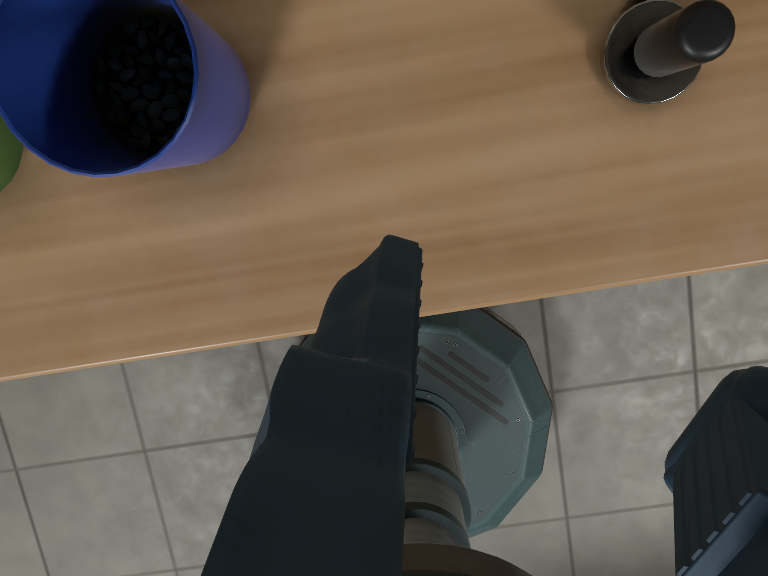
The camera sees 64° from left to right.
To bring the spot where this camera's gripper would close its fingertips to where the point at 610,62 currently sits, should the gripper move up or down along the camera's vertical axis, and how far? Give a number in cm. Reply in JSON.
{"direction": "up", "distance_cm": 12.0}

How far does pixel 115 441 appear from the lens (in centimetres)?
136.0

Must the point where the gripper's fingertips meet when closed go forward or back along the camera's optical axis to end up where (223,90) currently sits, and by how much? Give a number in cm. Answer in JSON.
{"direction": "forward", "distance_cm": 12.6}

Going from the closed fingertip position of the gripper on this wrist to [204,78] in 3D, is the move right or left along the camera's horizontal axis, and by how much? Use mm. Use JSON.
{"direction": "left", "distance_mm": 77}

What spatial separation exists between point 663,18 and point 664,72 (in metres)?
0.036

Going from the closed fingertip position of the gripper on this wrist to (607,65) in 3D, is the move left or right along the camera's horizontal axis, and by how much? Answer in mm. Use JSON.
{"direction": "right", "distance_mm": 111}

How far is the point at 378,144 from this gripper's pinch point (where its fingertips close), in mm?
205

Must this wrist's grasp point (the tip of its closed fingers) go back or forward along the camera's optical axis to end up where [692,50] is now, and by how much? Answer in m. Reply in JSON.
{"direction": "forward", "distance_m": 0.113}

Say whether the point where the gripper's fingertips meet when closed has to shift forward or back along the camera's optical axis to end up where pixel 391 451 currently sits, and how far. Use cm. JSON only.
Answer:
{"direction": "back", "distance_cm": 7.0}

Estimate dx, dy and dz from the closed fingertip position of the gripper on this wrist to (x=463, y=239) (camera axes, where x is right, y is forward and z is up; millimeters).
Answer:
(40, 197, 31)

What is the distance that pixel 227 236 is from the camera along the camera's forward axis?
351 mm

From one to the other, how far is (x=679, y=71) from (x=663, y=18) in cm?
2.8

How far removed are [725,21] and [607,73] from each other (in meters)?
0.066

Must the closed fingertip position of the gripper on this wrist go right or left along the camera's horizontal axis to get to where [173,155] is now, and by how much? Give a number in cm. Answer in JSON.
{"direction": "left", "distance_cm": 9.3}

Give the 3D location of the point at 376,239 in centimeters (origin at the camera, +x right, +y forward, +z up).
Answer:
(-0.4, 34.9, 2.7)

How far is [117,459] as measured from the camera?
53.89 inches

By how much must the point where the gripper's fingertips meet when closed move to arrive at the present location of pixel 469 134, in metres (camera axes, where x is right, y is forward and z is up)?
(0.041, 0.185, 0.087)

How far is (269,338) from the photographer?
36.3 cm

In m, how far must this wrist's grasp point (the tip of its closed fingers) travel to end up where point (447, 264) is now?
0.203

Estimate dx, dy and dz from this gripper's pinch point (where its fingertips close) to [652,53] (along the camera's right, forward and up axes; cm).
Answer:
(12.2, 14.1, 11.4)
